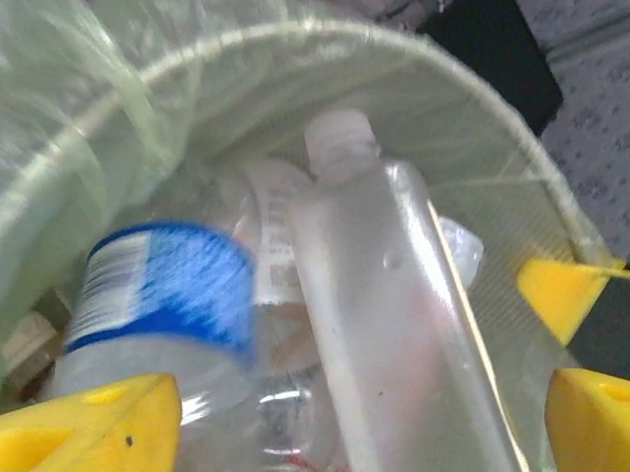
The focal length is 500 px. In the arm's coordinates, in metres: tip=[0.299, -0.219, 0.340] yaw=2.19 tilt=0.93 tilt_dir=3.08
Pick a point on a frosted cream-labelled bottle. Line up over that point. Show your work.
Frosted cream-labelled bottle: pixel (432, 449)
Going straight down, the gripper lands at: (190, 371)
Offset right in the picture: about 0.071 m
Offset up in the picture: about -0.026 m
Picture right, in the arm's axes = (cos(yaw), sin(yaw)) = (cos(2.19), sin(2.19)) = (-0.580, 0.814)
Picture up, in the arm's axes = (-sin(yaw), cos(yaw)) = (-0.814, -0.580)
Move = offset right * picture right + offset up * picture up = 0.071 * (-0.580, 0.814) + (-0.026) * (-0.814, -0.580) = (-0.020, 0.073) m
Target = tip + move = (0.299, -0.219) + (-0.020, 0.073) = (0.279, -0.146) m
Length of the move = sqrt((-0.020)^2 + 0.073^2) = 0.076 m
Already lined up (within 0.02 m)? 0.076 >= 0.02, so no
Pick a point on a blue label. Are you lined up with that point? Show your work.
Blue label: pixel (167, 279)
Going straight down, the gripper lands at: (190, 371)
Offset right in the picture: about -0.008 m
Offset up in the picture: about 0.028 m
Picture right, in the arm's axes = (cos(yaw), sin(yaw)) = (cos(2.19), sin(2.19)) = (-0.580, 0.814)
Picture up, in the arm's axes = (-sin(yaw), cos(yaw)) = (-0.814, -0.580)
Move = offset right * picture right + offset up * picture up = -0.008 * (-0.580, 0.814) + 0.028 * (-0.814, -0.580) = (-0.018, -0.023) m
Target = tip + move = (0.299, -0.219) + (-0.018, -0.023) = (0.281, -0.242) m
Length of the move = sqrt((-0.018)^2 + (-0.023)^2) = 0.029 m
Lined up (within 0.02 m)? 0.029 >= 0.02, so no
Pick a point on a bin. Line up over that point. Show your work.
Bin: pixel (76, 101)
Going straight down, the gripper lands at: (190, 371)
Offset right in the picture: about -0.047 m
Offset up in the picture: about 0.060 m
Picture right, in the arm's axes = (cos(yaw), sin(yaw)) = (cos(2.19), sin(2.19)) = (-0.580, 0.814)
Picture up, in the arm's axes = (-sin(yaw), cos(yaw)) = (-0.814, -0.580)
Move = offset right * picture right + offset up * picture up = -0.047 * (-0.580, 0.814) + 0.060 * (-0.814, -0.580) = (-0.022, -0.073) m
Target = tip + move = (0.299, -0.219) + (-0.022, -0.073) = (0.277, -0.292) m
Length of the move = sqrt((-0.022)^2 + (-0.073)^2) = 0.076 m
Already lined up (within 0.02 m)? 0.076 >= 0.02, so no
